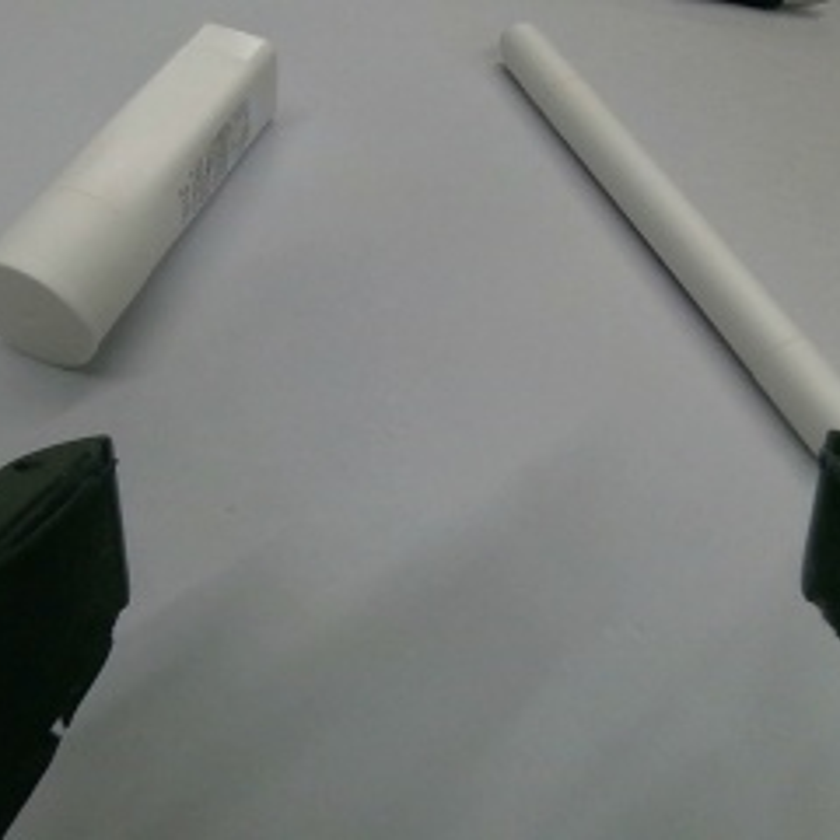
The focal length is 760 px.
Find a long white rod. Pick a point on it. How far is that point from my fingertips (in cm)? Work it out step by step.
Where the fingertips would meet: pixel (450, 470), depth ≈ 11.4 cm
Long white rod: pixel (677, 225), depth ≈ 17.1 cm
Forward = object depth − fingertip depth = 17.1 − 11.4 = 5.7 cm
Right of the fingertips ≈ 5.6 cm
Down from the fingertips ≈ -5.1 cm
Distance = √(forward² + right² + down²) = √(5.7² + 5.6² + (-5.1)²) = 9.5 cm
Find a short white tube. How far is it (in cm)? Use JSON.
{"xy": [124, 194], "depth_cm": 14.1}
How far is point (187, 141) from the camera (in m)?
0.153
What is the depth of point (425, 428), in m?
0.146
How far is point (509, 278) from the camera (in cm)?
17.0
